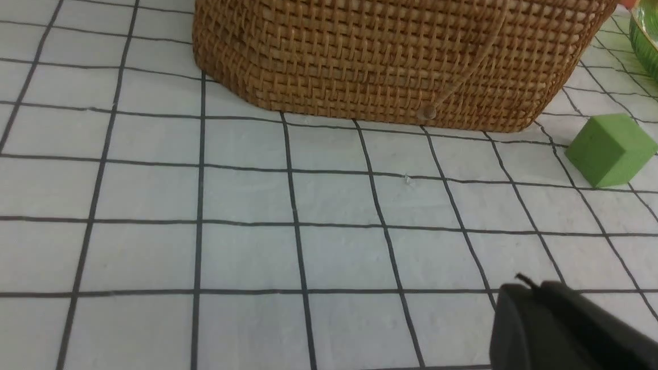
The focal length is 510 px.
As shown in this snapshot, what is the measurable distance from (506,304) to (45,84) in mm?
279

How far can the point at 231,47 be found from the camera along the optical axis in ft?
0.971

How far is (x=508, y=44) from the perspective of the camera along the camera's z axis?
0.300 metres

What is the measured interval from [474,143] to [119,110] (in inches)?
8.67

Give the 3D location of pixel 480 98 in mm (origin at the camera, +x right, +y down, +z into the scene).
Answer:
(96, -55, 328)

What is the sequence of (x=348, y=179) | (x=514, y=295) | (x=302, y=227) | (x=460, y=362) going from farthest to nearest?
(x=348, y=179) > (x=302, y=227) > (x=460, y=362) > (x=514, y=295)

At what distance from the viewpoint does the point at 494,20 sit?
28.4cm

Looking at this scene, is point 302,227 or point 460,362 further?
point 302,227

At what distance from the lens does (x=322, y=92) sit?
0.305m

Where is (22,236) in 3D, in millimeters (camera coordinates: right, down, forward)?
(-130, 22, 219)

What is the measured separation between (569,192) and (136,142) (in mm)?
263

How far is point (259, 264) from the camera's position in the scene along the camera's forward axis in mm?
236

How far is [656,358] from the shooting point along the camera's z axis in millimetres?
86

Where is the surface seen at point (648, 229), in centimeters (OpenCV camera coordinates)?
(20.0, 2.8, 32.2)

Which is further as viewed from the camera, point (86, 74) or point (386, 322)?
point (86, 74)

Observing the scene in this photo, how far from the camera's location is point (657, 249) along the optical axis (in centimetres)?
31.0

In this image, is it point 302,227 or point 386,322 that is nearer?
point 386,322

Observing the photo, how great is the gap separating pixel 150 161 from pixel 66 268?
0.072 meters

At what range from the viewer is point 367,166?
0.302m

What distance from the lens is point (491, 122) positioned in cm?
34.4

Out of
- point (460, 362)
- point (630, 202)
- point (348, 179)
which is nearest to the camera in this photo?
point (460, 362)

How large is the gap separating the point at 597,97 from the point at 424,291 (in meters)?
0.281

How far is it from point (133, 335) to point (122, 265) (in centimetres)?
3.4
